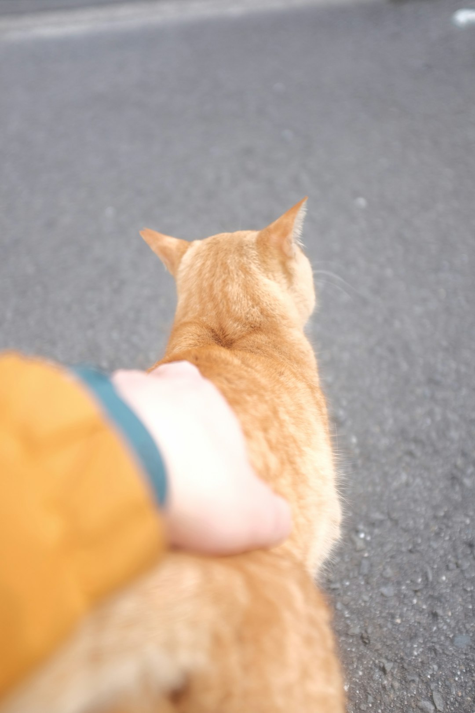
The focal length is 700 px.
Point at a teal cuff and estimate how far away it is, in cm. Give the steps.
Position in the image: (127, 428)
Edges: (87, 366), (166, 497)
Apparent size = √((166 - 87)² + (497 - 366)²) = 153 px
Actual size ≈ 8.0 cm
Depth = focal length × actual size / apparent size = 700 × 8.0 / 153 = 36.6 cm
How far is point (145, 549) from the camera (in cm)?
34.4
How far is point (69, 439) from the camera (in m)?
0.34
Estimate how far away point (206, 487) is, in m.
0.38
